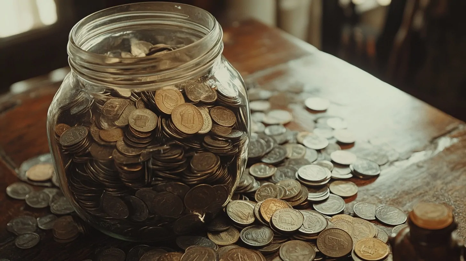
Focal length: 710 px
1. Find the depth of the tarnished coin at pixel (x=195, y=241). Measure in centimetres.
approx. 49.2 cm
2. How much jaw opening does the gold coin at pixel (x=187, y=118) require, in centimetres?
approx. 2.2 cm
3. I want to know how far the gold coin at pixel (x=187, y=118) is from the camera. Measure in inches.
approx. 18.3 in
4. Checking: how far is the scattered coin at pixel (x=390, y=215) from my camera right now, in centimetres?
approx. 51.0 cm
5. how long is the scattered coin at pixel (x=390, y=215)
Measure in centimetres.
approx. 2.2 cm
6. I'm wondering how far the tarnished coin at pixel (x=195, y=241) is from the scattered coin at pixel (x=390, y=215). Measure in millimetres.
approx. 142 mm
